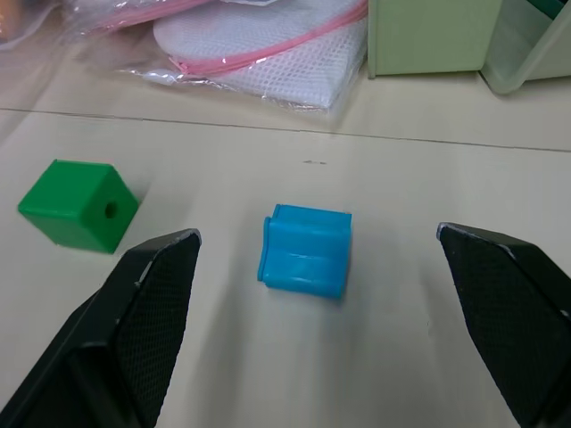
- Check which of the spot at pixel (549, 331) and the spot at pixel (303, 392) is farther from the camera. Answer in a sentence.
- As for the spot at pixel (549, 331) and the spot at pixel (303, 392), the farther away is the spot at pixel (303, 392).
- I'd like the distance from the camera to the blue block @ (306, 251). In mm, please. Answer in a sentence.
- The distance between the lens and the blue block @ (306, 251) is 127 millimetres.
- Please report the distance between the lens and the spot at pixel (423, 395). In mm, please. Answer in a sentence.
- The depth of the spot at pixel (423, 395) is 109 millimetres.
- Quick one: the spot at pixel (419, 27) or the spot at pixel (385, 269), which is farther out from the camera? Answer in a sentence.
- Depth comparison of the spot at pixel (385, 269) and the spot at pixel (419, 27): the farther is the spot at pixel (419, 27).
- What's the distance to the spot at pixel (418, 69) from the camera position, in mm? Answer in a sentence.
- From the look of it, the spot at pixel (418, 69) is 211 millimetres from the camera.
